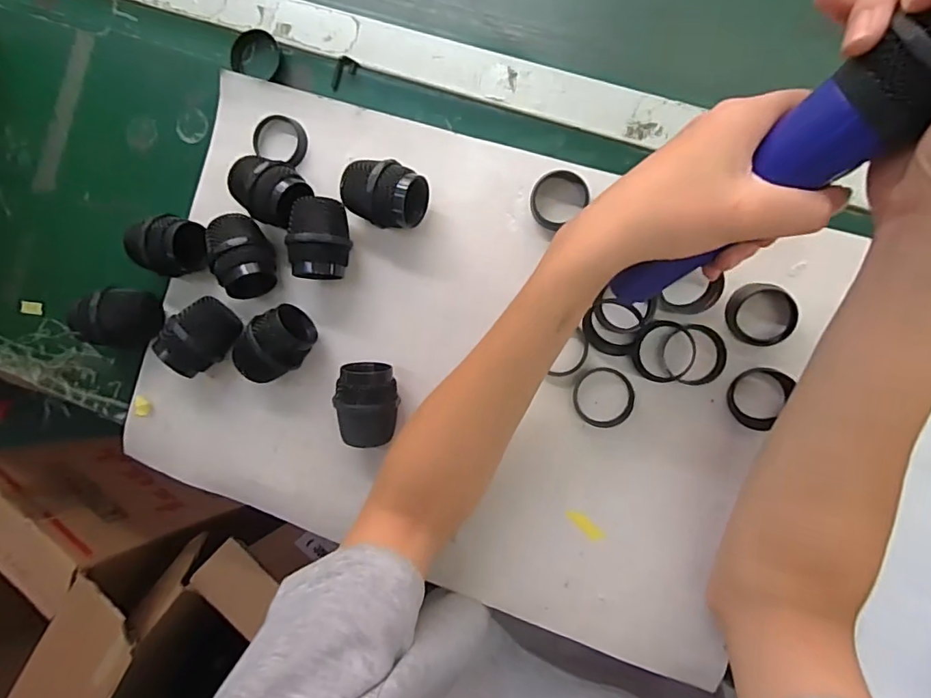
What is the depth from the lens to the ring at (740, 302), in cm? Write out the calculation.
Edge pixels: (724, 314), (799, 314)
Physical span across the view ≈ 5.3 cm
Span in pixels = 799 − 724 = 75 px
Focal length ≈ 520 px
Depth = focal length × physical span / span in pixels = 520 × 5.3 / 75 = 36.7 cm
